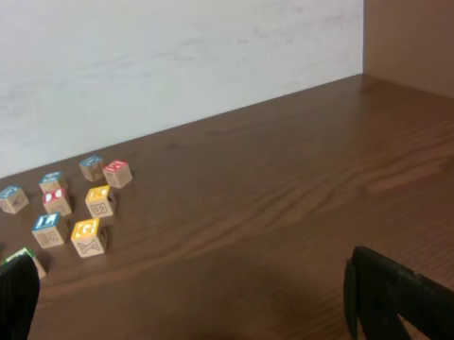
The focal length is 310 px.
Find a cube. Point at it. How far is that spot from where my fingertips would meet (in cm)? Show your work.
Where the fingertips would meet: pixel (185, 281), depth ≈ 9.5 cm
Cube: pixel (11, 198), depth ≈ 46.2 cm
Forward = object depth − fingertip depth = 46.2 − 9.5 = 36.7 cm
Right of the fingertips ≈ -26.4 cm
Down from the fingertips ≈ 1.1 cm
Distance = √(forward² + right² + down²) = √(36.7² + (-26.4)² + 1.1²) = 45.2 cm
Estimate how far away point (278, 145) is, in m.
0.484
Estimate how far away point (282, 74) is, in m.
0.635
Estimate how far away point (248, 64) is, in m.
0.609
